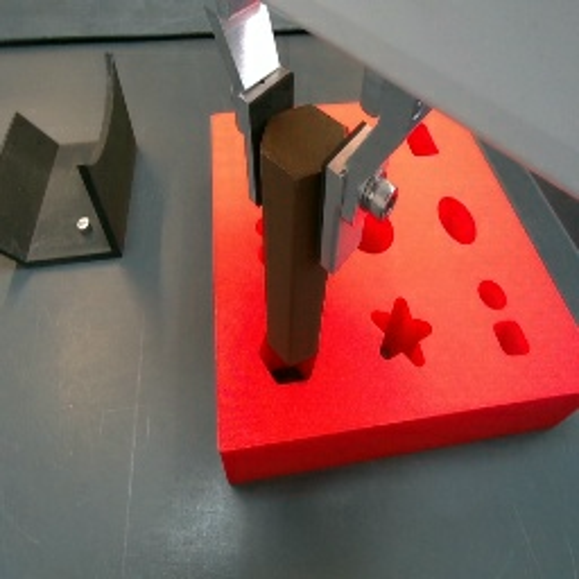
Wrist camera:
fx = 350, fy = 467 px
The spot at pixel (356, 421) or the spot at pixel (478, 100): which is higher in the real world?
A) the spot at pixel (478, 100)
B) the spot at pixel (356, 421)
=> A) the spot at pixel (478, 100)
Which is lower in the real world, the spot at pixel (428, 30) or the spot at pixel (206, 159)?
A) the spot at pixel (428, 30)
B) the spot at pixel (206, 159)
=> B) the spot at pixel (206, 159)
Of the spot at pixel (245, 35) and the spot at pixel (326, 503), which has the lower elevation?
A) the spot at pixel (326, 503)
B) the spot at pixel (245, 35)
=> A) the spot at pixel (326, 503)
